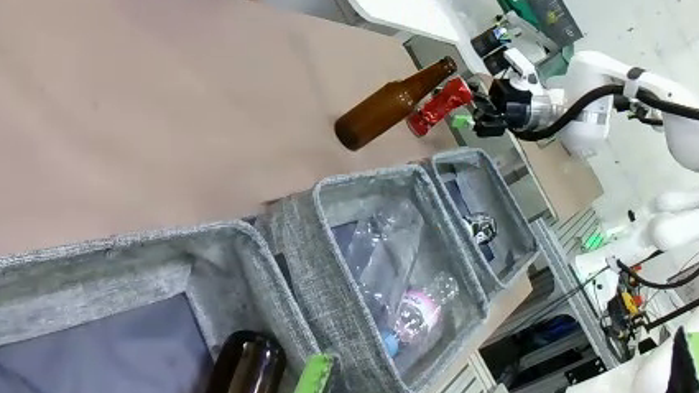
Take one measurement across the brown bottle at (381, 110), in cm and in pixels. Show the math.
Physical size ≈ 19.4 cm
Edge pixels: (339, 140), (453, 61)
Apparent size = √((453 - 339)² + (140 - 61)²) = 139 px
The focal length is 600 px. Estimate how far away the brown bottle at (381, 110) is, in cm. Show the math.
Depth = focal length · physical size / apparent size = 600 · 19.4 / 139 = 83.7 cm
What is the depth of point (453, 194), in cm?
103.9
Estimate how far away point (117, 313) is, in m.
0.415
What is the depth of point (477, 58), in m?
2.108
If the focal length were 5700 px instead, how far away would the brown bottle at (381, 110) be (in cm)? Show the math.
Depth = focal length · physical size / apparent size = 5700 · 19.4 / 139 = 795.5 cm
